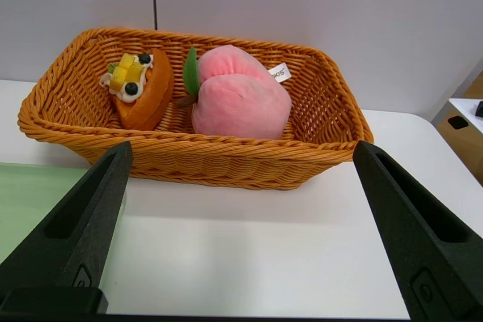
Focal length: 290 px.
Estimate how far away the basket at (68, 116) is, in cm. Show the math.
Physical size: about 29.2 cm
Edges: (30, 93), (367, 126)
Size in pixels = sqrt((367 - 30)^2 + (126 - 93)^2) = 339 px
Distance from the camera = focal length * physical size / size in pixels = 290 * 29.2 / 339 = 25.0 cm
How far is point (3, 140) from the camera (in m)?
0.328
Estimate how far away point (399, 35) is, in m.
0.361
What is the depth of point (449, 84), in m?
0.413
